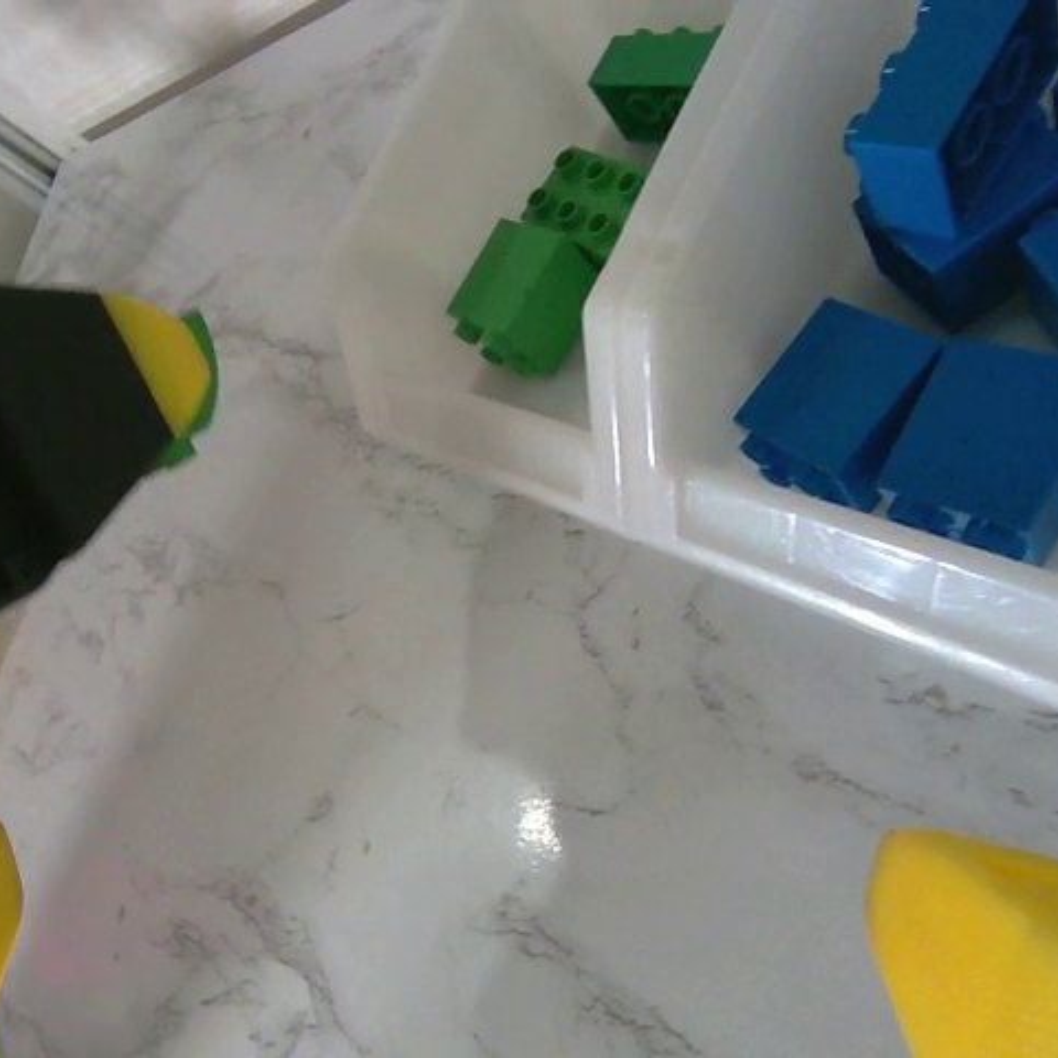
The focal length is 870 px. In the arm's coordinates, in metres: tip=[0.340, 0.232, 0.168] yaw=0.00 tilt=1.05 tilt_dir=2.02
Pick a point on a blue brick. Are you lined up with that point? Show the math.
Blue brick: pixel (823, 419)
Going straight down, the gripper lands at: (838, 924)
Error right in the picture ≈ 0.027 m
Error up in the picture ≈ 0.108 m
Picture right, in the arm's axes = (cos(yaw), sin(yaw)) = (cos(0.00), sin(0.00)) = (1.000, 0.000)
Picture up, in the arm's axes = (-sin(yaw), cos(yaw)) = (0.000, 1.000)
Move = error right · picture right + error up · picture up = 0.027 · (1.000, 0.000) + 0.108 · (0.000, 1.000) = (0.027, 0.108) m
Goal = tip + move = (0.340, 0.232) + (0.027, 0.108) = (0.367, 0.340) m
Length of the move = √(0.027² + 0.108²) = 0.111 m
Lined up (within 0.02 m)? 0.111 ≥ 0.02, so no
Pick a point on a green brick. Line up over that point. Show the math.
Green brick: pixel (646, 76)
Going straight down, the gripper lands at: (838, 924)
Error right in the picture ≈ 0.000 m
Error up in the picture ≈ 0.253 m
Picture right, in the arm's axes = (cos(yaw), sin(yaw)) = (cos(0.00), sin(0.00)) = (1.000, 0.000)
Picture up, in the arm's axes = (-sin(yaw), cos(yaw)) = (0.000, 1.000)
Move = error right · picture right + error up · picture up = 0.000 · (1.000, 0.000) + 0.253 · (0.000, 1.000) = (0.000, 0.253) m
Goal = tip + move = (0.340, 0.232) + (0.000, 0.253) = (0.340, 0.485) m
Length of the move = √(0.000² + 0.253²) = 0.253 m
Lined up already (within 0.02 m)? 0.253 ≥ 0.02, so no
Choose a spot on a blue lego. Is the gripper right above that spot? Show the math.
Blue lego: pixel (959, 89)
Going straight down, the gripper lands at: (838, 924)
Error right in the picture ≈ 0.073 m
Error up in the picture ≈ 0.155 m
Picture right, in the arm's axes = (cos(yaw), sin(yaw)) = (cos(0.00), sin(0.00)) = (1.000, 0.000)
Picture up, in the arm's axes = (-sin(yaw), cos(yaw)) = (0.000, 1.000)
Move = error right · picture right + error up · picture up = 0.073 · (1.000, 0.000) + 0.155 · (0.000, 1.000) = (0.073, 0.155) m
Goal = tip + move = (0.340, 0.232) + (0.073, 0.155) = (0.413, 0.387) m
Length of the move = √(0.073² + 0.155²) = 0.171 m
Lined up (within 0.02 m)? 0.171 ≥ 0.02, so no
